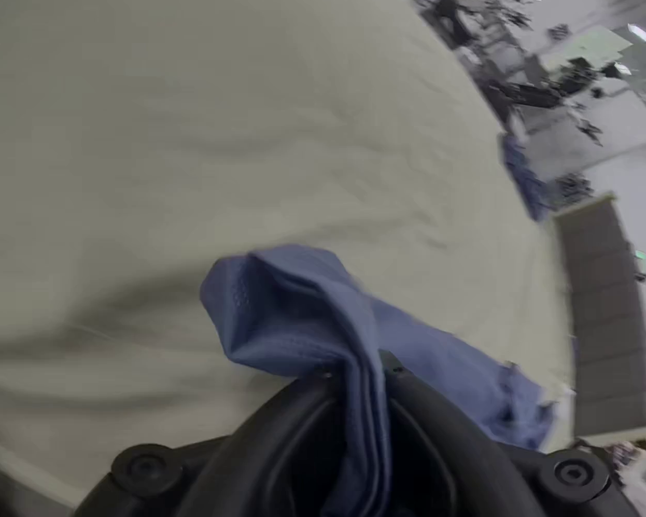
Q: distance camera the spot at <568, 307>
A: 37.4 inches
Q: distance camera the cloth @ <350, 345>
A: 3.9 inches
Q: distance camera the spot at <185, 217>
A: 6.8 inches
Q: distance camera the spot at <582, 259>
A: 39.7 inches
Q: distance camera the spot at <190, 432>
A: 5.6 inches
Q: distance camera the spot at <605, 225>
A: 37.4 inches
